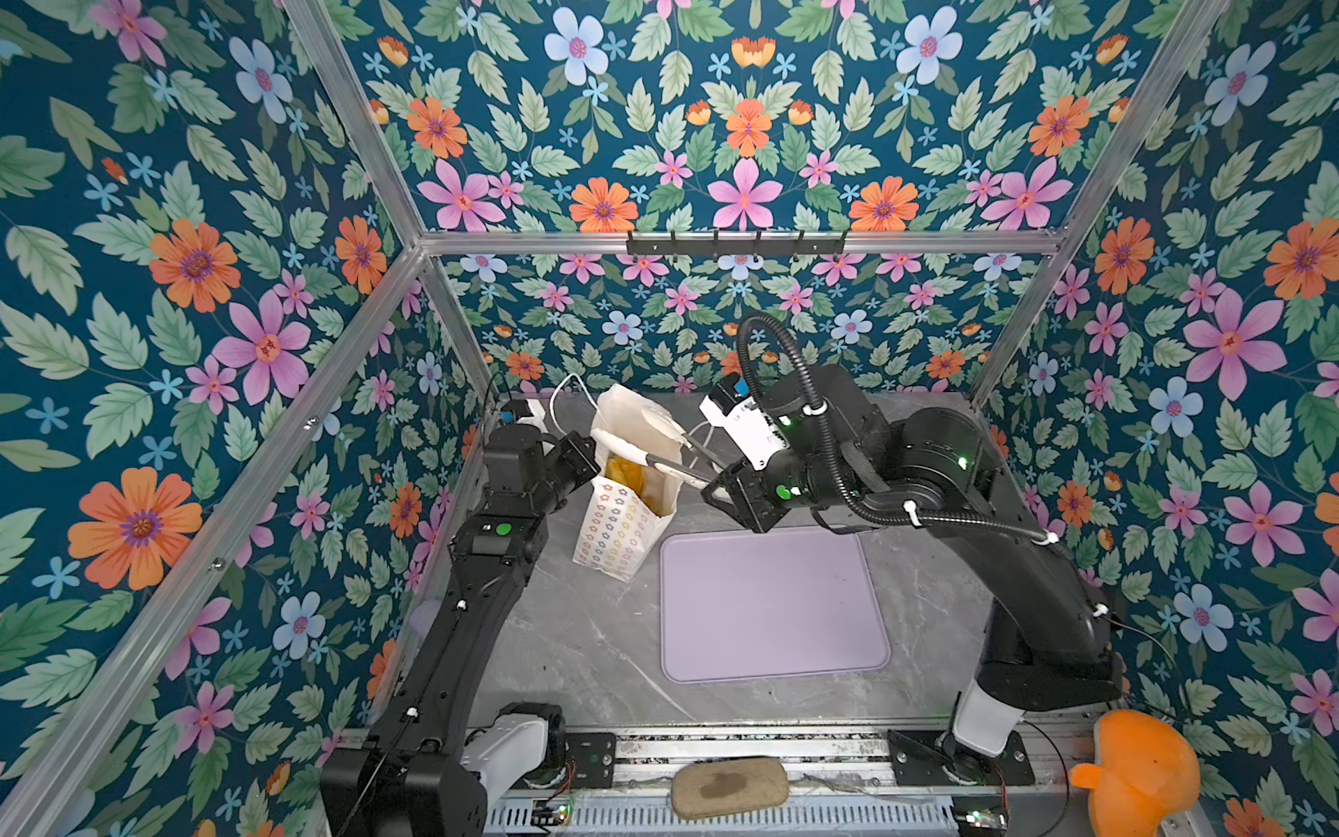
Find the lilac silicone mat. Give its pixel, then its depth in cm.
(766, 602), 90.8 cm
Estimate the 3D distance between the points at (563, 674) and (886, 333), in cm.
94.1
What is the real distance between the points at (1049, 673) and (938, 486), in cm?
22.1
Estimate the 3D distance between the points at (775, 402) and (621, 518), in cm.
45.7
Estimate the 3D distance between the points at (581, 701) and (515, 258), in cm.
80.9
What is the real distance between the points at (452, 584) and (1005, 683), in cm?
53.2
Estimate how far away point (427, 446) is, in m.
1.032
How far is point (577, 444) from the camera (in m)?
0.680
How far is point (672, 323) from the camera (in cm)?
111.6
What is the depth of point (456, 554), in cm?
52.5
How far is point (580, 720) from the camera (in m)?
0.809
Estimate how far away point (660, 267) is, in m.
1.007
